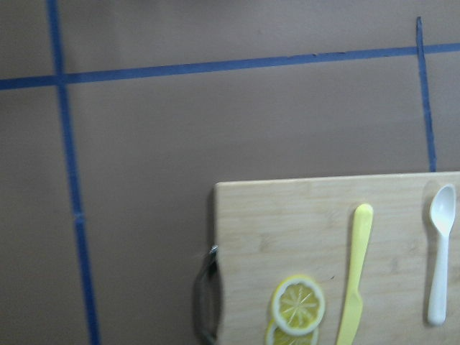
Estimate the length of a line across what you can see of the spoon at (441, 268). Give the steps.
Real span ~ 16.2 cm
Endpoints: (440, 324), (443, 187)
Span in the image = sqrt((443 - 440)**2 + (324 - 187)**2) = 137 px
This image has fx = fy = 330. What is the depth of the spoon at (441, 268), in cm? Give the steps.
Distance from the camera = focal length * real span / span in the image = 330 * 16.2 / 137 = 39.0 cm
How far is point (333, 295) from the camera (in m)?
0.366
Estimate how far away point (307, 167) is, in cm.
37.2
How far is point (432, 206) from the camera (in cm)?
38.3
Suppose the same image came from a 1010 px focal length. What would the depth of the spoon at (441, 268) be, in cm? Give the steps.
Distance from the camera = focal length * real span / span in the image = 1010 * 16.2 / 137 = 119.4 cm
